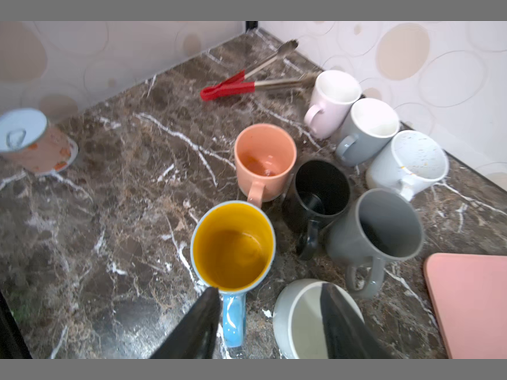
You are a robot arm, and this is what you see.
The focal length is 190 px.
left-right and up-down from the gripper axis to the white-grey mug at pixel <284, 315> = Right by 1.7 cm, down by 12.1 cm.
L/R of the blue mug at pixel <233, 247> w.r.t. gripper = Left.
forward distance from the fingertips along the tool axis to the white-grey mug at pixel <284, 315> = 6.3 cm.
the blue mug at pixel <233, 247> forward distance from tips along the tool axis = 15.9 cm.
